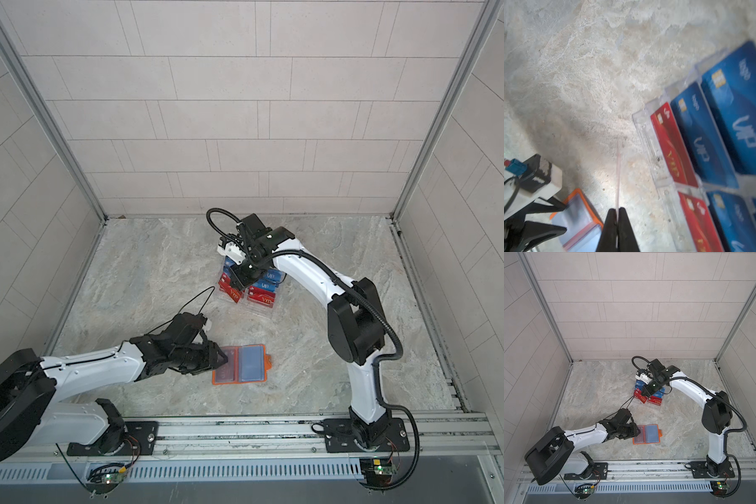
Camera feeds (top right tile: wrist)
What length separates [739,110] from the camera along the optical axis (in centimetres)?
11.6

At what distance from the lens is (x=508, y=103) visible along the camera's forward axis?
1.052ft

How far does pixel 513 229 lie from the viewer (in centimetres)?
15.5

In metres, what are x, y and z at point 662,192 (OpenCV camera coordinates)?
(0.049, 0.096, 0.215)

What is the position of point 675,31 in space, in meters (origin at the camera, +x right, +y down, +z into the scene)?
(0.065, -0.128, 0.226)

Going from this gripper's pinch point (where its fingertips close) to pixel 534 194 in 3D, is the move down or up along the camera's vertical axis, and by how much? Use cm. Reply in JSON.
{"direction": "down", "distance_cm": 2.1}

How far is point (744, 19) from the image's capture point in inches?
8.06

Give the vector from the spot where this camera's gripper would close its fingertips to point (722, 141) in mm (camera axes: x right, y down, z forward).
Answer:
(83, -45, 29)

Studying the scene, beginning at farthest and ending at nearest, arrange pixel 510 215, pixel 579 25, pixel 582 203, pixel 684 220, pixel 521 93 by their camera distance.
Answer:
pixel 521 93 > pixel 579 25 > pixel 582 203 > pixel 684 220 > pixel 510 215

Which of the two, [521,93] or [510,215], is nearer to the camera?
[510,215]

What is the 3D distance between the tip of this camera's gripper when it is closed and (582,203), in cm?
19.2

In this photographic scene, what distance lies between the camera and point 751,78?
4.20 inches

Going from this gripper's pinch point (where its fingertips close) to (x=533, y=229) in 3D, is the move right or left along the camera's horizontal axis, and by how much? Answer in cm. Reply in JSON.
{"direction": "left", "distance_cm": 12.1}

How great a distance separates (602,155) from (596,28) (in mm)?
217

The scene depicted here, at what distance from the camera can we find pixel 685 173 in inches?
6.08

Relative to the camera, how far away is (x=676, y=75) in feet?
0.728

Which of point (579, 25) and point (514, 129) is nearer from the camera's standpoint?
point (579, 25)

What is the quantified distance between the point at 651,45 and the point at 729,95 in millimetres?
155

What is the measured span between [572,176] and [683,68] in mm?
257

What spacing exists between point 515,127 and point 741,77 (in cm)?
40.5

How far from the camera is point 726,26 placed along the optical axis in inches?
8.23

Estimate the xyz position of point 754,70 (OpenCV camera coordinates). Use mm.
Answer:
(80, -33, 105)

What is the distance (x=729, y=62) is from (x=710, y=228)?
0.137 metres

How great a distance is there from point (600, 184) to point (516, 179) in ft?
0.430

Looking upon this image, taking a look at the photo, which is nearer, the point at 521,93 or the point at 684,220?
the point at 684,220

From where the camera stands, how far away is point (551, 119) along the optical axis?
0.281 meters

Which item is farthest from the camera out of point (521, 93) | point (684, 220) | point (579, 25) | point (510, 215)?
point (521, 93)
